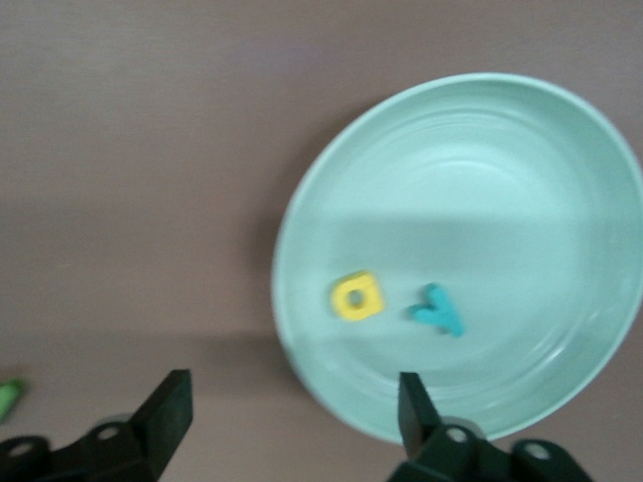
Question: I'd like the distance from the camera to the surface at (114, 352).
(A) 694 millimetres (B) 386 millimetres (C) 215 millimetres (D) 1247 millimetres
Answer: C

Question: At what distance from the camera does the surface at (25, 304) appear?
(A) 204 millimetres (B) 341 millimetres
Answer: A

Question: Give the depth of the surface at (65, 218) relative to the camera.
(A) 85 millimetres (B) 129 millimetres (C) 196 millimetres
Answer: C

